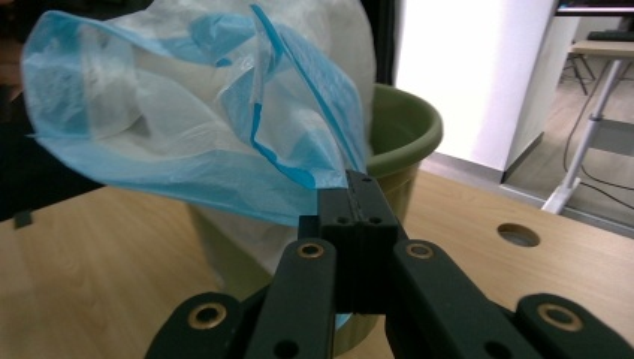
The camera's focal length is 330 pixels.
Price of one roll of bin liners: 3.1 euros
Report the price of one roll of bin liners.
One roll of bin liners costs 3.1 euros.
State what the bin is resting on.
The bin is on a light wooden tabletop.
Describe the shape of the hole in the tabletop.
Round
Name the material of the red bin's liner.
The bin is green rather than red, and its liner looks like thin plastic.
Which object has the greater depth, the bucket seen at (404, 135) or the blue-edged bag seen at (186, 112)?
the bucket
